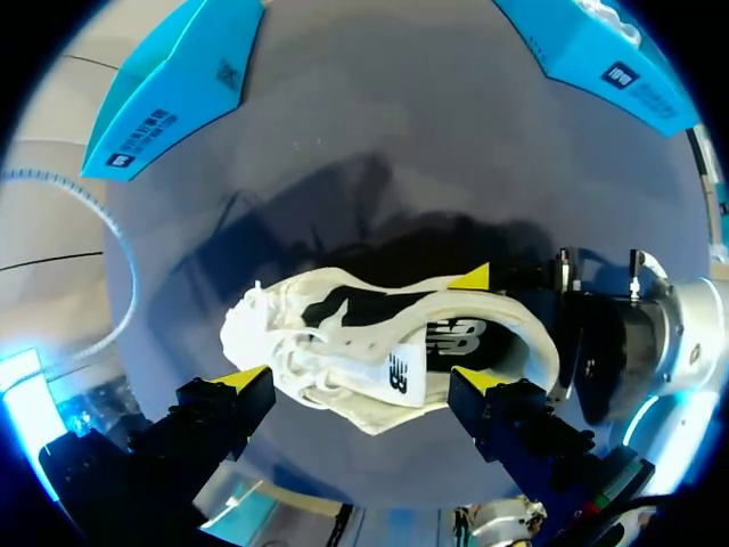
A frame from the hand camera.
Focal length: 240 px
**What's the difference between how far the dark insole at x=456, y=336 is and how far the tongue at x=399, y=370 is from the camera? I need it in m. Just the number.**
0.048

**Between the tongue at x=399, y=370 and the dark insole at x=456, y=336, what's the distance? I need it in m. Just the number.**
0.073

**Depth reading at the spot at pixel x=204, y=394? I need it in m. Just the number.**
0.065

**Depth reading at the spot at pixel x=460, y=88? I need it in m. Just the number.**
0.182

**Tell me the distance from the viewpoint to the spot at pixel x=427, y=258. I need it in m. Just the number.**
0.215

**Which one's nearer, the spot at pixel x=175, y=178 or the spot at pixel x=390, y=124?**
spot at pixel x=390, y=124

